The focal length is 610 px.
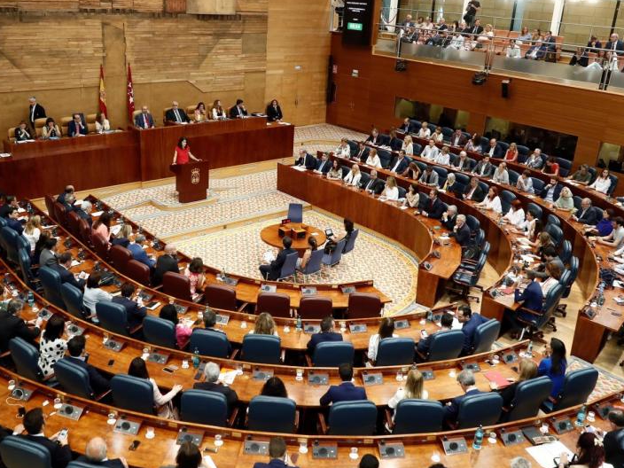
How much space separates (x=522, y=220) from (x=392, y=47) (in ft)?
36.5

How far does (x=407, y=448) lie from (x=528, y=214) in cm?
851

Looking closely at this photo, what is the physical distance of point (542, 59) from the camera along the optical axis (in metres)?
18.1

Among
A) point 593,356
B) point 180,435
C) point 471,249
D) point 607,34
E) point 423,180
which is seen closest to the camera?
point 180,435

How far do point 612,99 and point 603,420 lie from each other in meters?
12.0

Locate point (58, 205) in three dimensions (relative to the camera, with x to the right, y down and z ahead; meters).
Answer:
(-5.15, -0.59, 12.31)

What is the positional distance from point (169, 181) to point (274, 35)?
762 cm

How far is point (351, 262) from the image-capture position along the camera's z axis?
13.2 m

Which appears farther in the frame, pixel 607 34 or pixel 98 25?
pixel 607 34

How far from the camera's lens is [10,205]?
37.7ft

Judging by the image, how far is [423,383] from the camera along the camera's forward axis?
22.8ft

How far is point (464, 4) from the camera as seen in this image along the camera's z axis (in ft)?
84.5

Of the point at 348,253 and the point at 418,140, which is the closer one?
the point at 348,253

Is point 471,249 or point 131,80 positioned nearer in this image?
point 471,249

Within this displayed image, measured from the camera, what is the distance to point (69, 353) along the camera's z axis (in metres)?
7.01

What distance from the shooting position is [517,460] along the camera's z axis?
218 inches

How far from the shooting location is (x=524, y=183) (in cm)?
1485

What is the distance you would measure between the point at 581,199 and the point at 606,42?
7179mm

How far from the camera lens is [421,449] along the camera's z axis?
615cm

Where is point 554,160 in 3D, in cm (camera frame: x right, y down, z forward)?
(649, -196, 1667)

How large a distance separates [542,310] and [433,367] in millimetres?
3065

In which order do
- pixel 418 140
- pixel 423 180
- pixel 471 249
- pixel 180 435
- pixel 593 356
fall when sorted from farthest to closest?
pixel 418 140 → pixel 423 180 → pixel 471 249 → pixel 593 356 → pixel 180 435

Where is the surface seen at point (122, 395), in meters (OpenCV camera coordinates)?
(-2.04, 1.74, 6.53)
